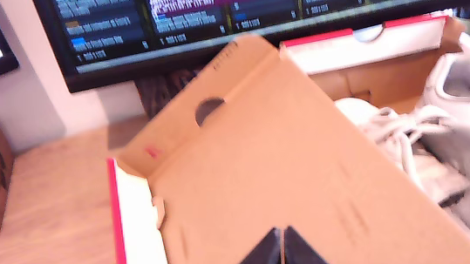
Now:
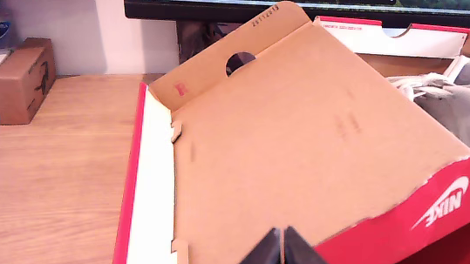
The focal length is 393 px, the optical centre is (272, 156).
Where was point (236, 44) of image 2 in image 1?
[201, 92]
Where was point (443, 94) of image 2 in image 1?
[441, 130]
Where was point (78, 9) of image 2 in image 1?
[16, 79]
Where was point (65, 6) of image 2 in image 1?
[0, 80]
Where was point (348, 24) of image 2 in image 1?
[317, 43]
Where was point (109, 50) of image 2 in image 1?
[62, 112]
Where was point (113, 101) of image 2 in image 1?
[83, 175]
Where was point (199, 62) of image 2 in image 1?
[165, 120]
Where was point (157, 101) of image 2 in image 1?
[130, 174]
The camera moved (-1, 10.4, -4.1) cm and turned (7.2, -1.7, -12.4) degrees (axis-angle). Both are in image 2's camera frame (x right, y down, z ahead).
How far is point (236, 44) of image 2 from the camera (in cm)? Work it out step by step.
Same point in image 1: (201, 92)
Lens distortion: small
Corrected for the turn = (201, 92) rotated by (-7.2, 1.7, 12.4) degrees = (224, 130)
Shift in y = 130 − 44 = 86 px
Pixels from centre = 130 − 156 = -26 px
Depth = (focal length × move down − pixels from centre × move ahead) / shift = (393 × 10.4 − (-26) × (-4.1)) / 86 = (4087.2 − 106.6) / 86 = 3980.6 / 86 = 46.3 cm
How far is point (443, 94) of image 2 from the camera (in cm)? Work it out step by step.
Same point in image 1: (441, 130)
Lens distortion: small
Corrected for the turn = (441, 130) rotated by (-7.2, 1.7, 12.4) degrees = (452, 218)
Shift in y = 218 − 94 = 124 px
Pixels from centre = 218 − 156 = 62 px
Depth = (focal length × move down − pixels from centre × move ahead) / shift = (393 × 10.4 − 62 × (-4.1)) / 124 = (4087.2 − (-254.2)) / 124 = 4341.4 / 124 = 35.0 cm
